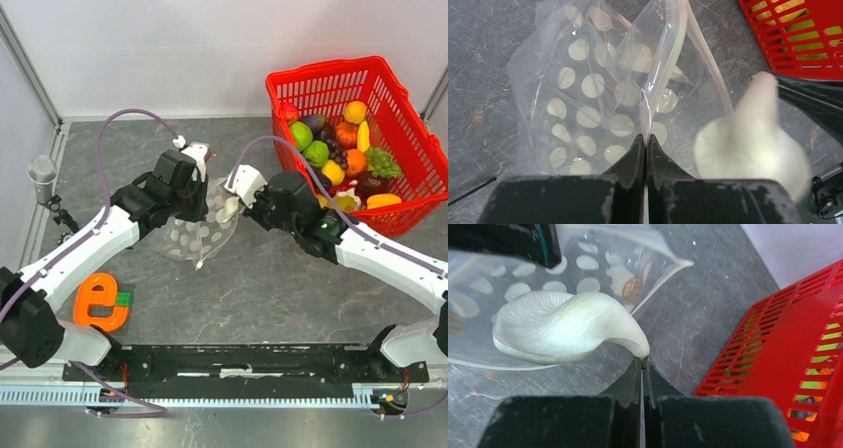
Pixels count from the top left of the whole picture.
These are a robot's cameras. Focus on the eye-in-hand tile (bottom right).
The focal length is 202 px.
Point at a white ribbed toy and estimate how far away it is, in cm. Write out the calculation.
Pixel: (564, 324)
Edge pixels: (493, 331), (635, 320)
Apparent size = √((635 − 493)² + (331 − 320)²) = 142 px
Physical size ≈ 7.3 cm
Depth = focal length × physical size ÷ apparent size = 202 × 7.3 ÷ 142 = 10.4 cm
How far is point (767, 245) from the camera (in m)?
0.468
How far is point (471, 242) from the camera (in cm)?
10.0
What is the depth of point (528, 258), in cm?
12.8
